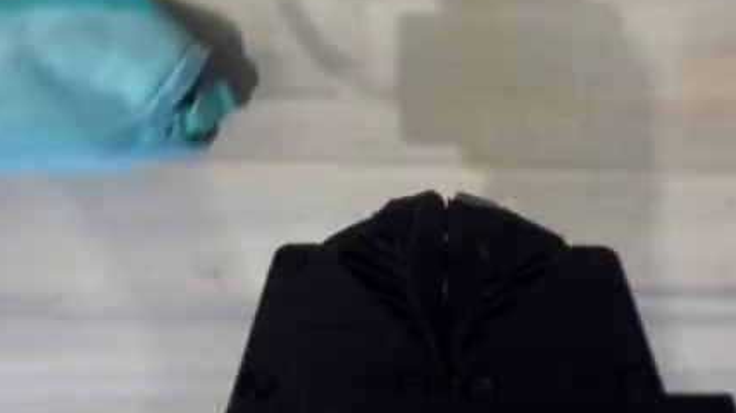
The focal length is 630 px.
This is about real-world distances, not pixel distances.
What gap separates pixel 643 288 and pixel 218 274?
0.257 metres

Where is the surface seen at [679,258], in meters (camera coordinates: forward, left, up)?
(0.362, -0.186, -0.032)

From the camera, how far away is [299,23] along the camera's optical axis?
1.015 feet

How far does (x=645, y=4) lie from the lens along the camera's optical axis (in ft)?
0.953

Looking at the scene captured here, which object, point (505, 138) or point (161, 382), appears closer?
point (505, 138)

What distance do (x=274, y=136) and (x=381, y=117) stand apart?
5.8 centimetres

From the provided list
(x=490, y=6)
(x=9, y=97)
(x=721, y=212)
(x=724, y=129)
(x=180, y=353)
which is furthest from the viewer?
(x=180, y=353)

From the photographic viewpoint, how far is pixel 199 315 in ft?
1.327

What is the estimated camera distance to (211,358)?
0.421 metres

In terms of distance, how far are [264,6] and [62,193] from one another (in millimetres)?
159

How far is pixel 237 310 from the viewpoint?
0.401m

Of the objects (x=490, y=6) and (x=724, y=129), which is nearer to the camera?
(x=490, y=6)

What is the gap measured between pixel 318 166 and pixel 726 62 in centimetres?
22.1

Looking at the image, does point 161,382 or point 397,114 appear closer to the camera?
point 397,114

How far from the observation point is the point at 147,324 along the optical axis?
1.347 ft

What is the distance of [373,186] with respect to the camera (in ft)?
1.156

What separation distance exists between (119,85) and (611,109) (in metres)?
0.235

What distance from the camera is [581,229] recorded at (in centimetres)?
35.6

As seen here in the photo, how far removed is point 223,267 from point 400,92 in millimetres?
152

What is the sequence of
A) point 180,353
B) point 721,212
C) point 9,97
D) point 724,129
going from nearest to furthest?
point 9,97, point 724,129, point 721,212, point 180,353

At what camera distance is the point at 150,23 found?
0.927ft

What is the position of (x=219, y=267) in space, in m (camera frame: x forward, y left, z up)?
(0.386, 0.086, -0.035)

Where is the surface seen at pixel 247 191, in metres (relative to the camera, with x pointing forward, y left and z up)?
(0.359, 0.066, 0.009)
